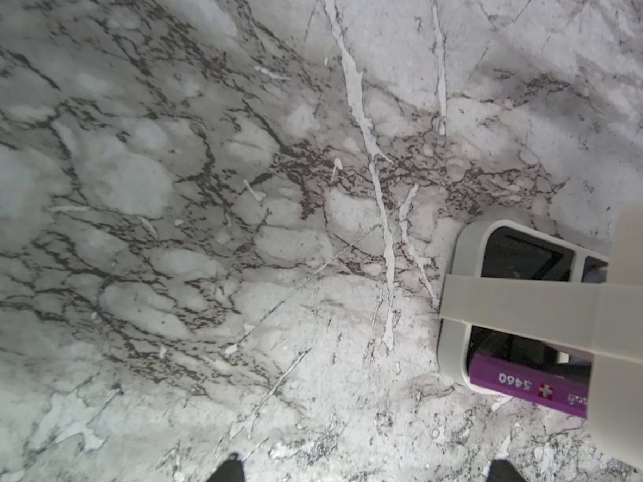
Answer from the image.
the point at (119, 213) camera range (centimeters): 13.7
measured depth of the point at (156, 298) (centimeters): 13.9
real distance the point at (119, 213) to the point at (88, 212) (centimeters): 0.9
